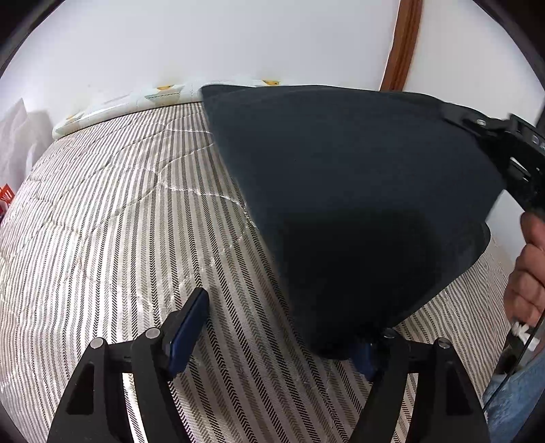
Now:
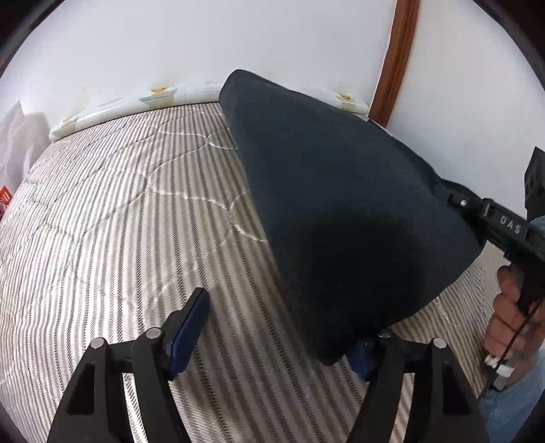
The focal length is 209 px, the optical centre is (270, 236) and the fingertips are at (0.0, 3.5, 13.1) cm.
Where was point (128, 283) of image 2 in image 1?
[141, 281]
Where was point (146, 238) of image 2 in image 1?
[160, 235]
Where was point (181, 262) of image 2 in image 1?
[198, 259]
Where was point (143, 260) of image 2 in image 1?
[157, 256]
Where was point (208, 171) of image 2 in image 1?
[220, 168]
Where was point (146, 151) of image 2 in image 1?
[154, 148]
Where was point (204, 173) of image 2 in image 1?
[216, 169]
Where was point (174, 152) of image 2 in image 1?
[184, 148]
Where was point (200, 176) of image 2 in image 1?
[212, 172]
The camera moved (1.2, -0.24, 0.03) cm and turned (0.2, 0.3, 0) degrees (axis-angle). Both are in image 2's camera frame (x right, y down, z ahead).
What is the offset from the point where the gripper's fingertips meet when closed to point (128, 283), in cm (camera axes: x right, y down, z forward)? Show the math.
In image 1: (141, 281)
Lens distortion: too large to triangulate
Estimated depth ~ 12.0 cm
Right of the camera ~ -10.0 cm
Down from the camera ~ 3.3 cm
From the fingertips = (right, down, depth) - fingertips = (-10.0, 3.3, 12.0) - (0.0, 3.5, 13.1) = (-10.0, -0.2, -1.1) cm
If I closed now, would that point be between the fingertips? no
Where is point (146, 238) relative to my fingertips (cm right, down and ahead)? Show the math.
In image 1: (160, 235)
Lens distortion: too large to triangulate
Estimated depth ~ 14.6 cm
Right of the camera ~ -9.9 cm
Down from the camera ~ 0.2 cm
From the fingertips = (right, down, depth) - fingertips = (-9.9, 0.2, 14.6) - (0.0, 3.5, 13.1) = (-9.9, -3.3, 1.5) cm
If I closed now, would that point be between the fingertips? no
